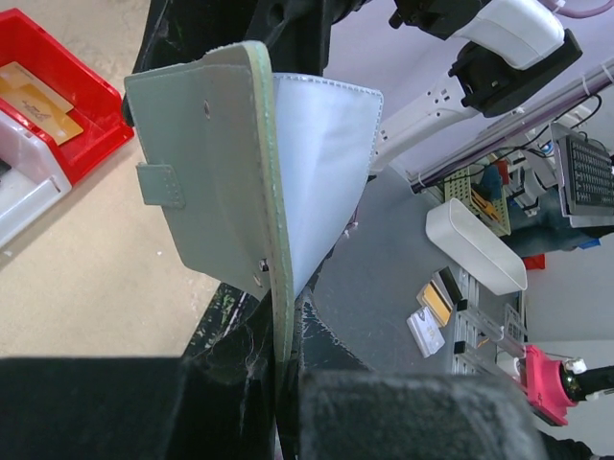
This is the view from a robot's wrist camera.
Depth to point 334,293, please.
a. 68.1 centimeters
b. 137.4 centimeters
a

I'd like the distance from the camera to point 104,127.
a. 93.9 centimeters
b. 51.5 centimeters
b

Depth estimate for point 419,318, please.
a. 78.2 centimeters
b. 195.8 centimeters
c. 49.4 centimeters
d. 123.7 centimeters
a

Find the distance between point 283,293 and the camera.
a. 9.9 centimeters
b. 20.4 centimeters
a

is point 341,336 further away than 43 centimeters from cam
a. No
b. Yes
b

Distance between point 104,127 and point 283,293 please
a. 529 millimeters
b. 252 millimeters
a

